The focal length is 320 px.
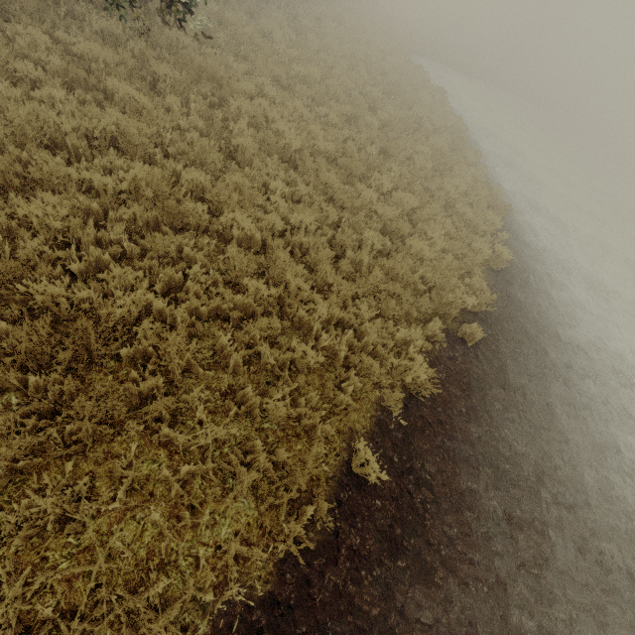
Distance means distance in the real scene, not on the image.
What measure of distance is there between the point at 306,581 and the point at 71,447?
2.71 meters

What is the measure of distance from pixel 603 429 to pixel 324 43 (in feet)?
63.5

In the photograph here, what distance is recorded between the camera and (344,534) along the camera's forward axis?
3.75 m

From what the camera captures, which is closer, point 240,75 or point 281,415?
point 281,415

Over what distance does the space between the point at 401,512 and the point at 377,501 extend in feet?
1.20

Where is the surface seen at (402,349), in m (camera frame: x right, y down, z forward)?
(1.59, 0.60, 5.95)

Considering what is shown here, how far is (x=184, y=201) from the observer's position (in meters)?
5.46

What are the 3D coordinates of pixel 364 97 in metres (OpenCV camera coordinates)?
(1.98, -9.22, 13.32)

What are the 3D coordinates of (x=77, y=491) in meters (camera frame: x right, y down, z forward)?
(-2.27, 1.65, 3.01)

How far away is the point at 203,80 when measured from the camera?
823 cm

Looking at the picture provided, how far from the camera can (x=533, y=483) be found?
17.8 ft

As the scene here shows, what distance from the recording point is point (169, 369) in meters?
3.64

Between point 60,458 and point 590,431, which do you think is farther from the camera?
point 590,431

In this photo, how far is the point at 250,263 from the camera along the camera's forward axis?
5215mm

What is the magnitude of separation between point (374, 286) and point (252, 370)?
3.16m

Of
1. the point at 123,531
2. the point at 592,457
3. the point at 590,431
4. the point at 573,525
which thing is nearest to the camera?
the point at 123,531

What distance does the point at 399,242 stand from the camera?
25.7 ft

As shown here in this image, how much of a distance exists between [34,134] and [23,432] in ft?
14.8

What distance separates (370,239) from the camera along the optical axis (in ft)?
21.9

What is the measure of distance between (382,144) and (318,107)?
248 cm

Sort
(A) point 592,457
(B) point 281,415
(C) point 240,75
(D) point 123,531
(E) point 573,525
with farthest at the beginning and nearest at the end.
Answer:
(C) point 240,75 → (A) point 592,457 → (E) point 573,525 → (B) point 281,415 → (D) point 123,531

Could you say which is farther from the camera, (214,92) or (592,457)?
(214,92)
